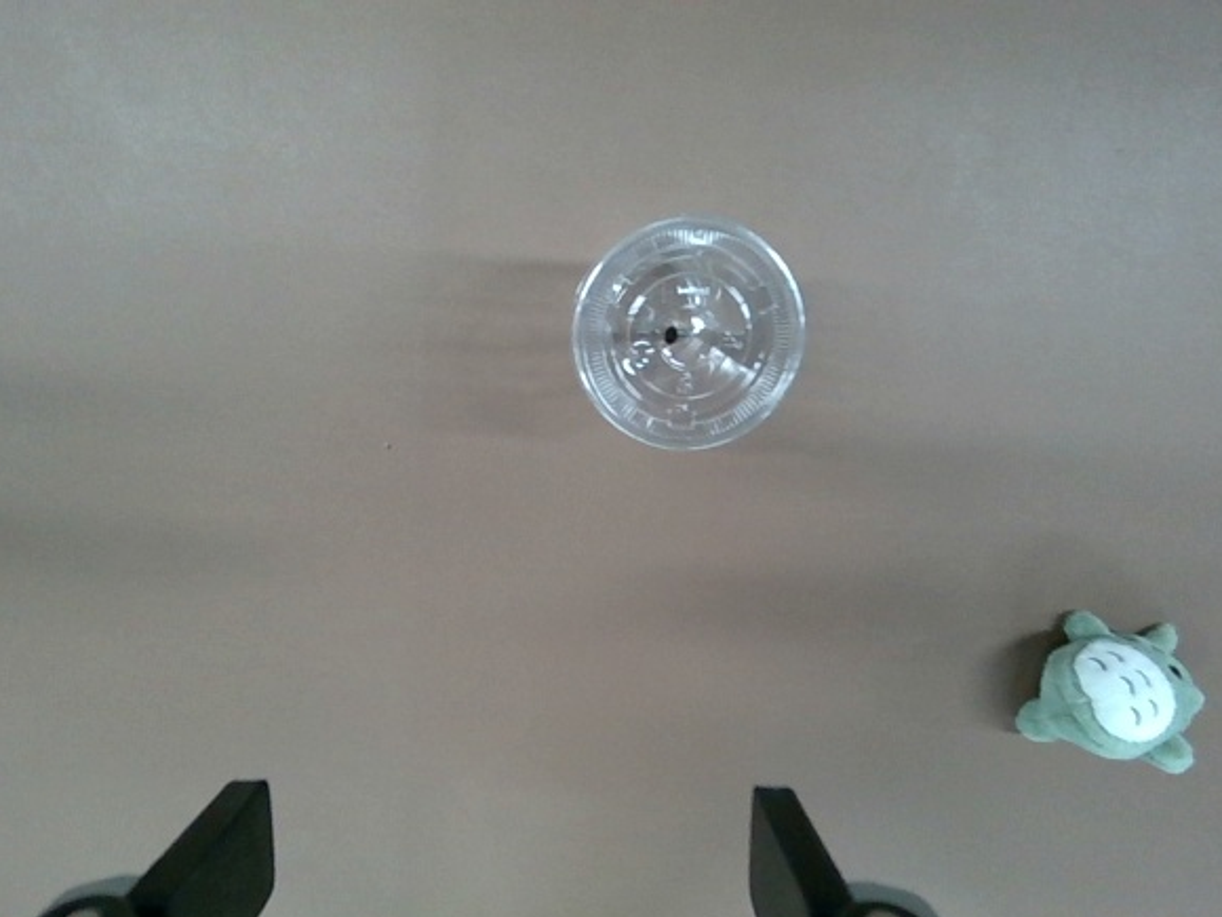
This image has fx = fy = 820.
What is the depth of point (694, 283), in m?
0.342
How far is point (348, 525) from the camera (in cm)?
51.9
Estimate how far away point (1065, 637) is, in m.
0.549
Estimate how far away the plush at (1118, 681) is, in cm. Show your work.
Real size ≈ 7.9 cm
Endpoints: (1101, 756), (1129, 635)
Size in the image = √((1129 − 1101)² + (756 − 635)²) = 124 px
Distance from the camera = focal length × real size ÷ size in the image = 820 × 7.9 ÷ 124 = 52.2 cm
